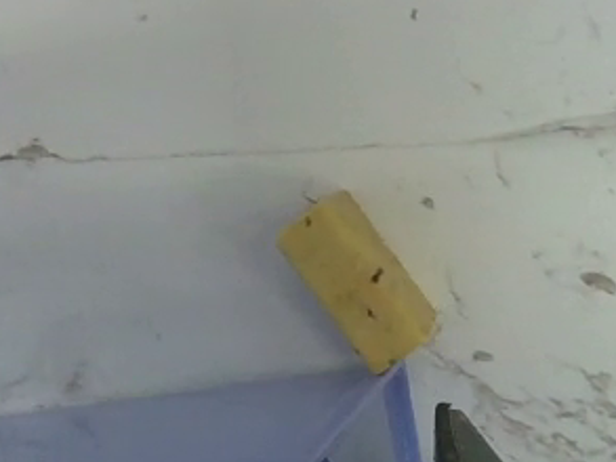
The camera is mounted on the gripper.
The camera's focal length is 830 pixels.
The distance between the camera and the tan eraser @ (358, 311) comes out to 15.5 cm.
The camera is separated from pixel (104, 385) by 19.0 cm.
From the camera's viewpoint, the farther of pixel (99, 265) and pixel (482, 108) is pixel (99, 265).
The real-world distance between the tan eraser @ (358, 311) and pixel (186, 169) is approximately 4.9 cm.
Pixel (186, 169) has a depth from the camera of 17.7 cm.
The photo places pixel (59, 248) at a depth of 18.7 cm.
The estimated depth of pixel (131, 229) from the camera is 18.2 cm.
Pixel (579, 43) lies at roughly 15.4 cm from the camera.
